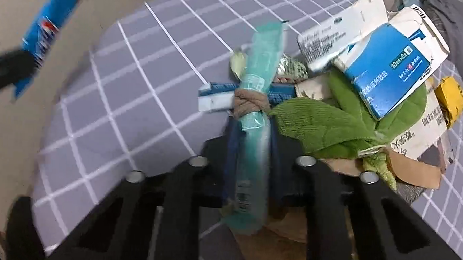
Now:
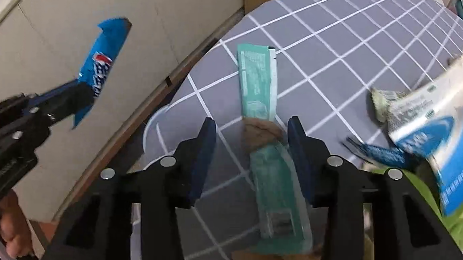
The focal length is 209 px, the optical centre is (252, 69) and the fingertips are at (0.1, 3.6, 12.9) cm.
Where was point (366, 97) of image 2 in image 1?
[228, 60]
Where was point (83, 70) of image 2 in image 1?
[26, 36]
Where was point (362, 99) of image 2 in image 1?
[227, 62]
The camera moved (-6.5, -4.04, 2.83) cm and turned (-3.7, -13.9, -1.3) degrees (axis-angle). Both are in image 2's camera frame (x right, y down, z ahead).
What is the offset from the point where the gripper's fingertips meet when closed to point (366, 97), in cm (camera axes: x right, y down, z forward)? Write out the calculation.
Same point in image 1: (228, 60)
Lens distortion: too large to triangulate
Depth ≈ 14.4 cm
Right of the camera ≈ 8.8 cm
Down from the camera ≈ 2.1 cm
From the fingertips = (right, down, depth) − fingertips = (8.8, 2.1, 14.4) − (0.1, 3.6, 12.9) = (8.7, -1.5, 1.5) cm
Between the fingers? no
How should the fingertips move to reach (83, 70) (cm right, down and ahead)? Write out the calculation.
Same point in image 1: (26, 36)
Lens distortion: too large to triangulate
Depth ≈ 11.2 cm
Right of the camera ≈ -12.1 cm
Down from the camera ≈ 0.0 cm
From the fingertips = (right, down, depth) − fingertips = (-12.1, 0.0, 11.2) − (0.1, 3.6, 12.9) = (-12.2, -3.6, -1.7) cm
Between the fingers? no
